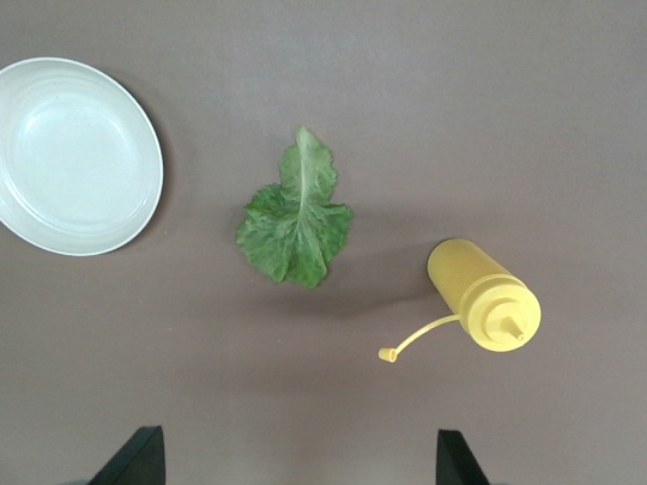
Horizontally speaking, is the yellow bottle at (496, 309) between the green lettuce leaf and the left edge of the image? no
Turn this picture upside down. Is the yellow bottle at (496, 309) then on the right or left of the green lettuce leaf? left
